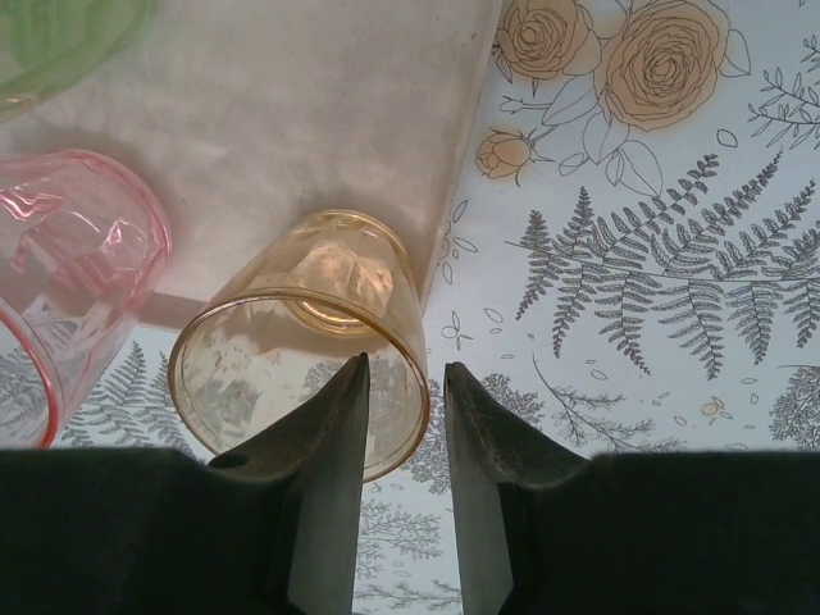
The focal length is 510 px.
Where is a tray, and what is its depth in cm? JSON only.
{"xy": [263, 114], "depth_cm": 17.6}
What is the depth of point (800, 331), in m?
0.21
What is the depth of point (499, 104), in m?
0.17
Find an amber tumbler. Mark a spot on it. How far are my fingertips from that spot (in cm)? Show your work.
Where the fingertips would meet: at (406, 370), depth ≈ 14.9 cm
Amber tumbler: at (328, 295), depth ≈ 12.5 cm
Ahead = object depth - fingertip depth = 12.5 - 14.9 = -2.4 cm
Right of the fingertips ≈ -1.9 cm
Down from the fingertips ≈ -2.2 cm
Distance = sqrt(ahead^2 + right^2 + down^2) = sqrt((-2.4)^2 + (-1.9)^2 + (-2.2)^2) = 3.8 cm
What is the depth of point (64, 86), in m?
0.17
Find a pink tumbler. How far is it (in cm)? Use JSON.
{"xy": [83, 227], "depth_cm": 16.2}
